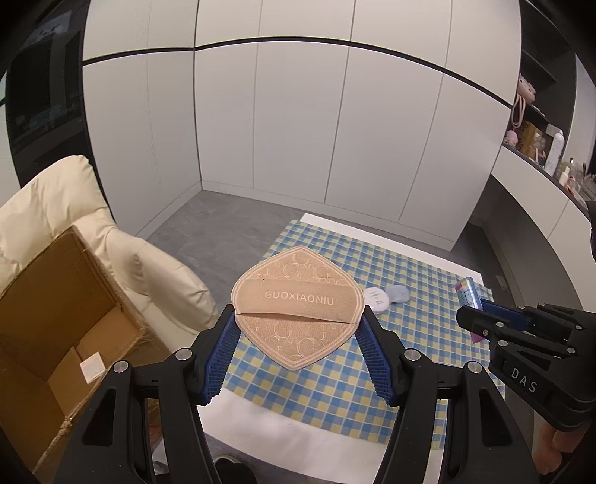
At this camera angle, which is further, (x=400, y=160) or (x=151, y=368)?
(x=400, y=160)

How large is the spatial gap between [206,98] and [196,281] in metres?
1.274

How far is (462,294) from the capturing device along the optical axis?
0.154 metres

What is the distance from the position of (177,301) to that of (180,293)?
2.1 cm

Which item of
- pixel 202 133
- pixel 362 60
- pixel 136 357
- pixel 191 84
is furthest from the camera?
pixel 202 133

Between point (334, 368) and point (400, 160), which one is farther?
point (400, 160)

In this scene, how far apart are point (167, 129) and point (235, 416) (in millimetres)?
1348

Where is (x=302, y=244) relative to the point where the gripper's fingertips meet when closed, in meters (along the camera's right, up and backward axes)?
(0.014, 0.052, -0.384)

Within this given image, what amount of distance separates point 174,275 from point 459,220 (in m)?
1.450

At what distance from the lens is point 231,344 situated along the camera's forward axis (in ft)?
0.318

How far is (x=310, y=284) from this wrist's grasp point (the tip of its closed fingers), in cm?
2.5

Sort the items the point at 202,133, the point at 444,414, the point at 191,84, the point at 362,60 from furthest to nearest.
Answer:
the point at 202,133
the point at 191,84
the point at 362,60
the point at 444,414

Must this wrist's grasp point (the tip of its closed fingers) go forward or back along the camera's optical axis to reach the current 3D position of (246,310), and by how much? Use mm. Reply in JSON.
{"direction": "back", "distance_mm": 25}

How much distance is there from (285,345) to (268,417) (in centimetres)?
24.2

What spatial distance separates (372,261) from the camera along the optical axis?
19.45 inches

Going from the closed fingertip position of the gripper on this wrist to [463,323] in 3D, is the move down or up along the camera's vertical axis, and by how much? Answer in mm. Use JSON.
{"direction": "down", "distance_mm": 23}

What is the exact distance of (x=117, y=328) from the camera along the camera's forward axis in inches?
13.30

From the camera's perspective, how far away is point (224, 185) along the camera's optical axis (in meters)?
1.472

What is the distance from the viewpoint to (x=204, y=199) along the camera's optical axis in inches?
56.97

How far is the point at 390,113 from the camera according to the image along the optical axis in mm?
899

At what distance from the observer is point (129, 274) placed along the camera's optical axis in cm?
38.1

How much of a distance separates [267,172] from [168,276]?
112.4 cm

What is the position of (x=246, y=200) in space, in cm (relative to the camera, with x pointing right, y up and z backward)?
(-33.1, 34.3, -146.7)

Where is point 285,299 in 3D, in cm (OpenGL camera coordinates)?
(-0.5, -2.3, -10.9)

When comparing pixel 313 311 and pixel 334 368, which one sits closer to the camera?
pixel 313 311

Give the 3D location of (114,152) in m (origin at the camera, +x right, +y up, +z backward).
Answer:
(-0.832, 0.456, -0.722)

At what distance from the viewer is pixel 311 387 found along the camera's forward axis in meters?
0.291
